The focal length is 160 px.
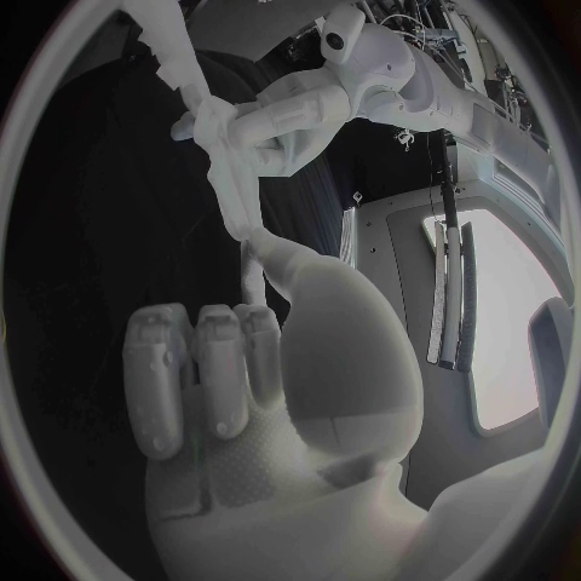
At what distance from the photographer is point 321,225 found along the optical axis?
160.5cm

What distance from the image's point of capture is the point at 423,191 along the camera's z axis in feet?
6.438

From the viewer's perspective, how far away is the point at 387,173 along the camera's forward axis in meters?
2.135

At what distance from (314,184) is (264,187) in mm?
935

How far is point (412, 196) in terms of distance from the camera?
6.758 ft

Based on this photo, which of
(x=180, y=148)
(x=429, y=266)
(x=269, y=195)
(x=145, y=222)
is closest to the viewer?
(x=145, y=222)

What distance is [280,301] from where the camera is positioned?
84.0 centimetres

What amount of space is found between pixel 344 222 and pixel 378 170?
0.950 meters

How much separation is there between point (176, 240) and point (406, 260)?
2055 mm

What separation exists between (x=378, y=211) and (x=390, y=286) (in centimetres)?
138.8

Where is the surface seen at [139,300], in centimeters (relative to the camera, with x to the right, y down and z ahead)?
(-39.3, 2.3, 33.1)

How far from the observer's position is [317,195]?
162.6cm

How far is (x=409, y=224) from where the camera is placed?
1795 mm

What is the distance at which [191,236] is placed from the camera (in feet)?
1.577

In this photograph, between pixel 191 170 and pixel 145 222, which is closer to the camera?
pixel 145 222

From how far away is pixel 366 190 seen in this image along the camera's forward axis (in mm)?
2486

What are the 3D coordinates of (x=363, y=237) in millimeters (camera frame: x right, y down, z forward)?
(1131, -614, 2174)

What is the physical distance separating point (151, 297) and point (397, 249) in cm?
224.0

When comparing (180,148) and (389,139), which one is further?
(389,139)

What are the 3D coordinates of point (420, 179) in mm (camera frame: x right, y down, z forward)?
(2241, -1478, 1926)

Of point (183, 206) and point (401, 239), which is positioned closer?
point (183, 206)

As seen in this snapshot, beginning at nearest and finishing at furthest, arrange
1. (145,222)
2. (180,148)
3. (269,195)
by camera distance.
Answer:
(145,222), (180,148), (269,195)

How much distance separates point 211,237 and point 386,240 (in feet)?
7.020
